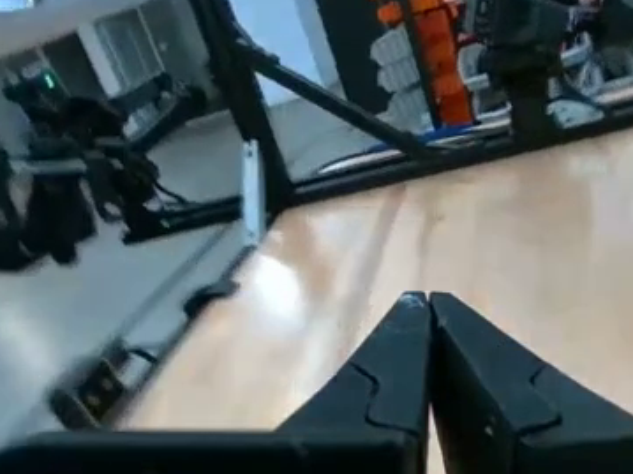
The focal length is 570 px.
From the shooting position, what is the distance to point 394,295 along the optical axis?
0.479 m

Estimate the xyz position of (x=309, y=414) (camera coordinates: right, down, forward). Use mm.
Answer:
(-1, 19, 62)

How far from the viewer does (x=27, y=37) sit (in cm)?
446.2

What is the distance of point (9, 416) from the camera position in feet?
7.469

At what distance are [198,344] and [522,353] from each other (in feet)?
1.614

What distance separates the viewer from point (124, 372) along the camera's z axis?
489mm

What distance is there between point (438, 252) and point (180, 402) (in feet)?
0.830

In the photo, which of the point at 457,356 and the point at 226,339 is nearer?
the point at 457,356

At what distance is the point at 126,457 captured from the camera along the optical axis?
0.114 ft

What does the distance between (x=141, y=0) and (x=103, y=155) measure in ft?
13.766

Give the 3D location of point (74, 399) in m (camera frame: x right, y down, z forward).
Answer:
(-0.176, 0.119, 0.438)

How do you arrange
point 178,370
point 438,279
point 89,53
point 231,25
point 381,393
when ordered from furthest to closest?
point 89,53 > point 231,25 > point 178,370 > point 438,279 > point 381,393

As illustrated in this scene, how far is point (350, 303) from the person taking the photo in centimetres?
49.4

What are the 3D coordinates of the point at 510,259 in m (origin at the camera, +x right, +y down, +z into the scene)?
(0.159, 0.019, 0.453)

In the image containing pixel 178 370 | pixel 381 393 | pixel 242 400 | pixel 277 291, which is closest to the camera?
pixel 381 393

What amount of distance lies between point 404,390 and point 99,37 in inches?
198.33

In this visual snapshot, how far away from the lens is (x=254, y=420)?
40.1 centimetres

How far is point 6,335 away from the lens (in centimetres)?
304.1

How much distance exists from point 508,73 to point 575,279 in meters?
0.354

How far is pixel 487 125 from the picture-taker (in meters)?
0.718

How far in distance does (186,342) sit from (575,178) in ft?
1.355

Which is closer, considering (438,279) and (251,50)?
(438,279)

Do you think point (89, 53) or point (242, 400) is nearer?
point (242, 400)
